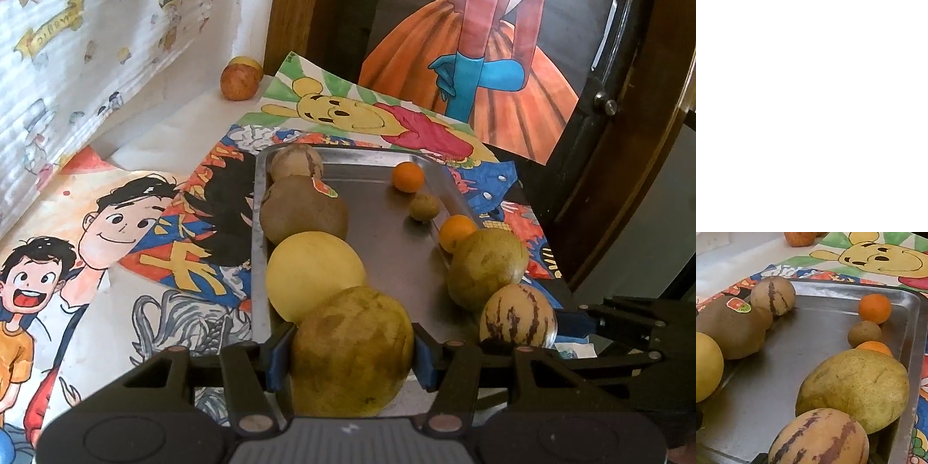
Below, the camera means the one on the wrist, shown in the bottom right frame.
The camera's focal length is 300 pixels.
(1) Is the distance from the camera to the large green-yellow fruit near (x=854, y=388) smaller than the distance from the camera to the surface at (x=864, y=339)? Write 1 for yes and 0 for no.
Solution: 1
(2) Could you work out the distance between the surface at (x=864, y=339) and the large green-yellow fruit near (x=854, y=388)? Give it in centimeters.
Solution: Straight line: 9.8 cm.
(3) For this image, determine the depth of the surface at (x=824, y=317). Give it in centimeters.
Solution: About 31.6 cm.
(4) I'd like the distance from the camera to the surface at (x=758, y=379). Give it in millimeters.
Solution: That's 243 mm.
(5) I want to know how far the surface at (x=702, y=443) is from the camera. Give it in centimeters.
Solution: It's roughly 19.1 cm from the lens.
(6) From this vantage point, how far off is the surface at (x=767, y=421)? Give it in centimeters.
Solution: I'd say 20.3 cm.
